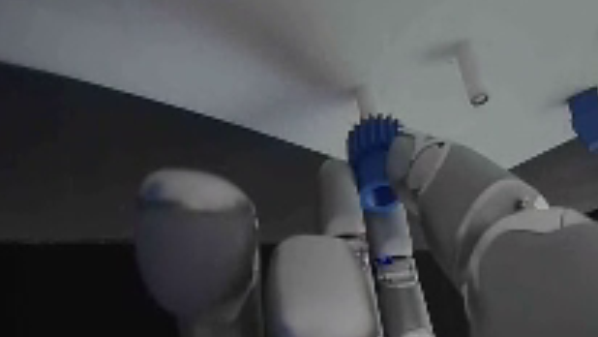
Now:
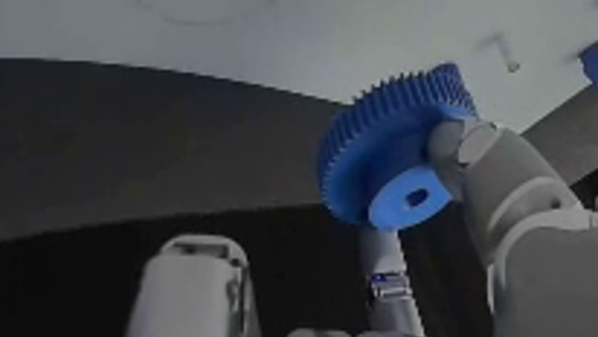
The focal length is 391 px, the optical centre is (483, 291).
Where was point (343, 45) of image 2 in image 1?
[186, 15]
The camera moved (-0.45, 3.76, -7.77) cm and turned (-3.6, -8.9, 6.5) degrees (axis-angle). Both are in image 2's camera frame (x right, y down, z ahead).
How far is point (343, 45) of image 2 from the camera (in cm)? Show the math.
Same point in image 1: (186, 15)
Lens distortion: too large to triangulate
Estimated depth: about 15.5 cm
